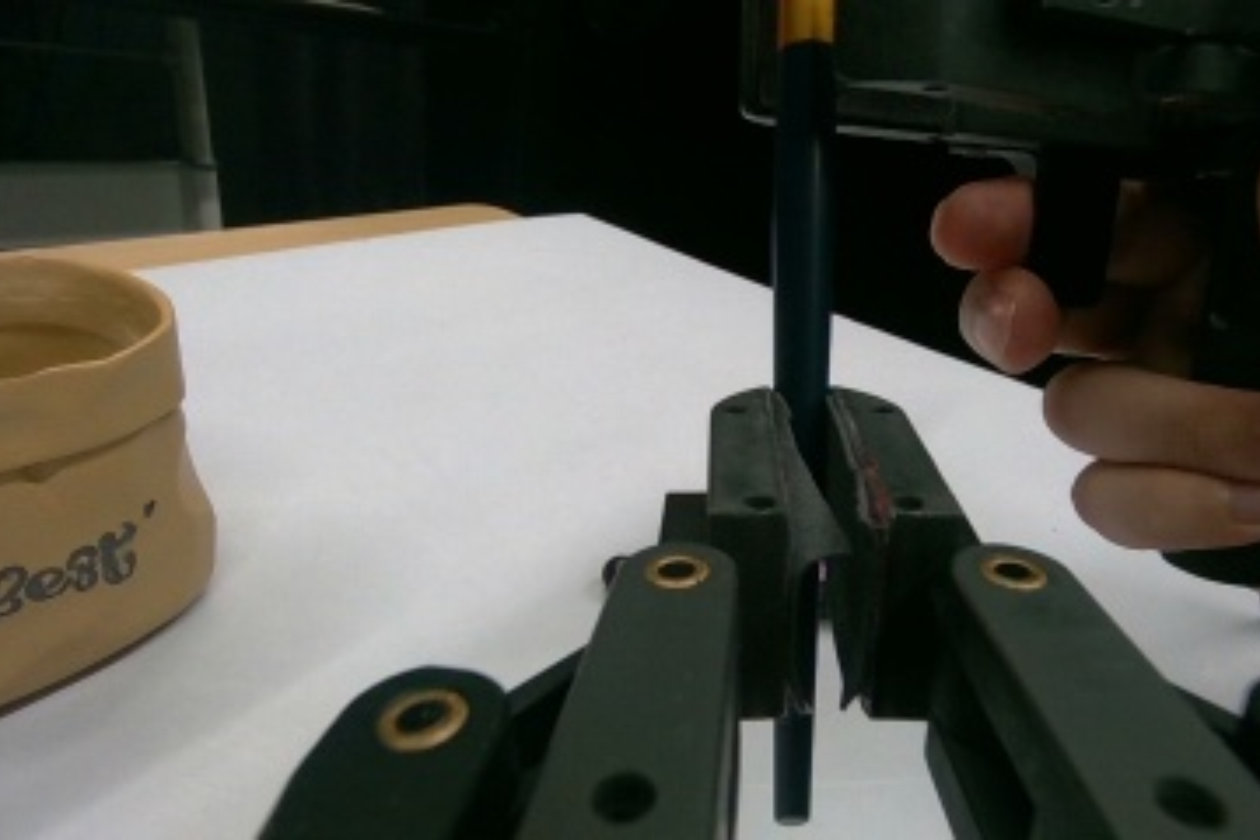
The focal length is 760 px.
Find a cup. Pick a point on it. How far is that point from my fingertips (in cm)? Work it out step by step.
Where the fingertips would meet: pixel (790, 471), depth ≈ 11.4 cm
Cup: pixel (68, 460), depth ≈ 15.0 cm
Forward = object depth − fingertip depth = 15.0 − 11.4 = 3.6 cm
Right of the fingertips ≈ -14.0 cm
Down from the fingertips ≈ 0.0 cm
Straight-line distance = √(forward² + right² + down²) = √(3.6² + (-14.0)² + 0.0²) = 14.5 cm
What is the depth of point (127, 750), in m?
0.160
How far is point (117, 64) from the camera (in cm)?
134.9
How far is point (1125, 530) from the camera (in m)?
0.158
